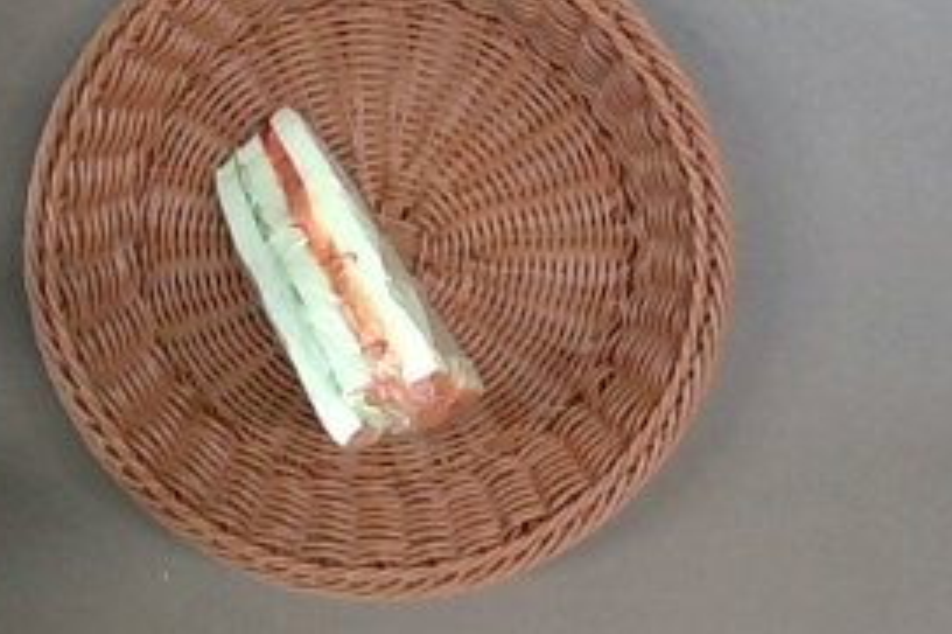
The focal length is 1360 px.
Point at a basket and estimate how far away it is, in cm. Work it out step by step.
Pixel: (519, 134)
Endpoints: (133, 494), (626, 1)
Span in pixels = √((626 - 133)² + (494 - 1)²) = 697 px
Actual span ≈ 29.5 cm
Depth = focal length · actual span / span in pixels = 1360 · 29.5 / 697 = 57.6 cm
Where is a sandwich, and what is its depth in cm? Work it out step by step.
Pixel: (379, 366)
Endpoints: (273, 325), (389, 247)
Span in pixels = √((389 - 273)² + (325 - 247)²) = 140 px
Actual span ≈ 5.6 cm
Depth = focal length · actual span / span in pixels = 1360 · 5.6 / 140 = 54.4 cm
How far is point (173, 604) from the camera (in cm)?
64.8
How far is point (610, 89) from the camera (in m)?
0.574
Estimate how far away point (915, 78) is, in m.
0.598
